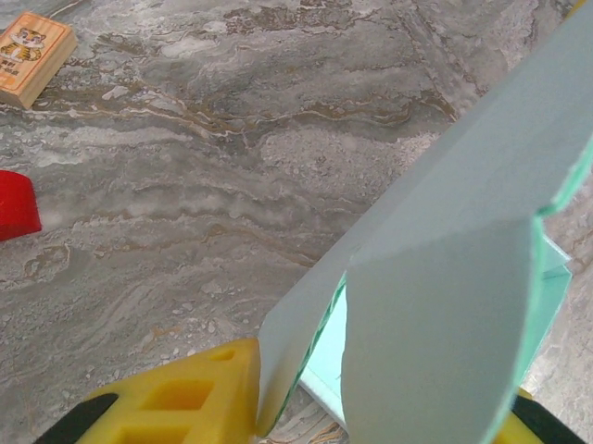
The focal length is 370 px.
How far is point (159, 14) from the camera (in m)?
0.266
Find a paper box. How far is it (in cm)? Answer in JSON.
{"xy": [445, 277], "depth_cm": 5.4}
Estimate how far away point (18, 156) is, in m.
0.204
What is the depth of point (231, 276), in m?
0.205
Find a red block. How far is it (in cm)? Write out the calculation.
Position in the image: (14, 205)
Endpoints: (20, 174), (20, 236)
Apparent span = 236 - 174 = 62 px
True span ≈ 3.3 cm
Depth = focal length × true span / apparent span = 370 × 3.3 / 62 = 19.7 cm
